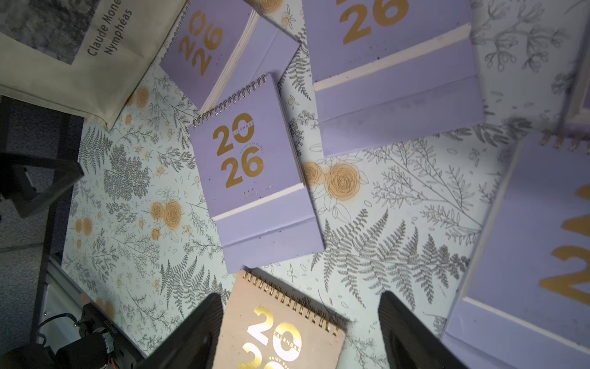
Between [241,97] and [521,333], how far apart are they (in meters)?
0.36

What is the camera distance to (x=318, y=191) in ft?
0.82

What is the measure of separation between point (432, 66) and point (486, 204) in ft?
0.43

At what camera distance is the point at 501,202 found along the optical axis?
17.1 centimetres

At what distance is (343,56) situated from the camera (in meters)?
0.23

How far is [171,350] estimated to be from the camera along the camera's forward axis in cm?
6.2

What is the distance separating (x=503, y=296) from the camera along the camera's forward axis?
0.17m

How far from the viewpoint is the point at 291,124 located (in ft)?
0.88

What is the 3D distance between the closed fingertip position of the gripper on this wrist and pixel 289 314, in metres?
0.17

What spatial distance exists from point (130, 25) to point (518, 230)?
0.56 m

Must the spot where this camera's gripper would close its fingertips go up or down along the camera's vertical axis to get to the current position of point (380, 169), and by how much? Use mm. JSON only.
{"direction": "up", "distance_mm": 67}

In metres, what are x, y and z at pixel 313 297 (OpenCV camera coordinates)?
(0.019, 0.125, 0.250)

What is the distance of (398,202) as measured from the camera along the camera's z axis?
0.21 meters

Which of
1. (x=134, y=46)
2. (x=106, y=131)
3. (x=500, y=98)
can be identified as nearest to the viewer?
(x=500, y=98)

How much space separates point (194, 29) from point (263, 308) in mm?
394

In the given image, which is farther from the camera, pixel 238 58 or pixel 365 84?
pixel 238 58

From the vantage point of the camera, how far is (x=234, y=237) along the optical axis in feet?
0.97

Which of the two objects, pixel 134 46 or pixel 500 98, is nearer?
pixel 500 98

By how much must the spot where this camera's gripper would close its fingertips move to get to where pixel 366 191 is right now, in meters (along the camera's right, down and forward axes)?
(0.075, -0.045, 0.132)

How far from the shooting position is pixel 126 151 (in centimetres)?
40.9

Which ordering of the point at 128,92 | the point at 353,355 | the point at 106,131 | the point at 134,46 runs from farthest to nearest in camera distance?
the point at 106,131 > the point at 128,92 > the point at 134,46 > the point at 353,355

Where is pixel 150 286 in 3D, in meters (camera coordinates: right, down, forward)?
(-0.266, 0.168, 0.371)

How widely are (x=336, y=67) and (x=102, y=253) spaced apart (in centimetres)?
56.2

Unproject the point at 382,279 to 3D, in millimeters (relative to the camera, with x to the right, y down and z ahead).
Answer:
(89, 93, 219)

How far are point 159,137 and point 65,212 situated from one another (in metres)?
0.39

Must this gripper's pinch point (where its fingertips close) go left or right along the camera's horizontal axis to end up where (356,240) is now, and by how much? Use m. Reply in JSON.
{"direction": "right", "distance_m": 0.065}

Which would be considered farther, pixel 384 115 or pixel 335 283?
pixel 335 283
